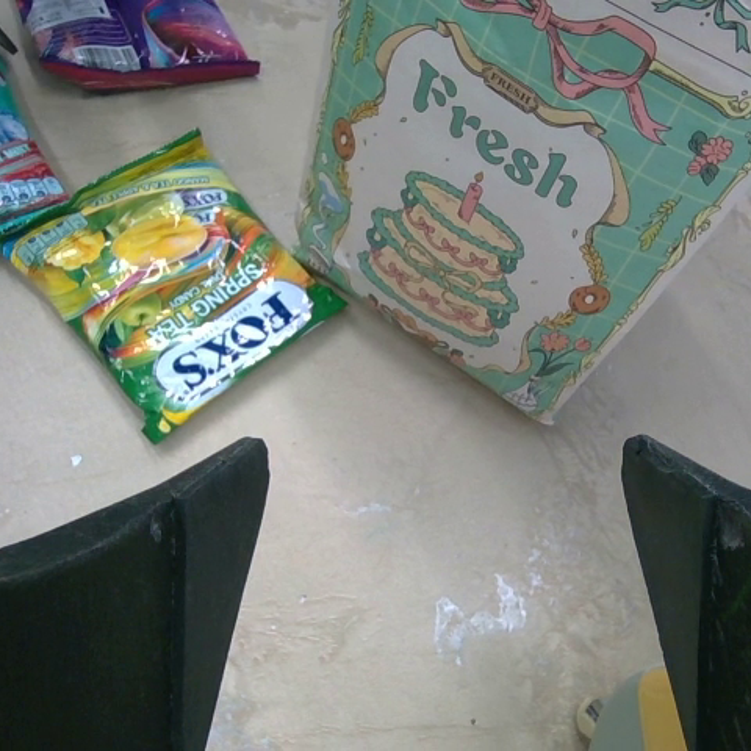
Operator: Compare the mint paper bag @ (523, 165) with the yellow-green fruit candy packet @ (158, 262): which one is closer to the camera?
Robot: The mint paper bag
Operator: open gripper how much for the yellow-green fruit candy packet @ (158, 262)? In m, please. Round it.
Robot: Approx. 0.12 m
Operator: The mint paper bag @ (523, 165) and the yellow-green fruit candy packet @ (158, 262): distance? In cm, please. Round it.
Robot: Approx. 22 cm
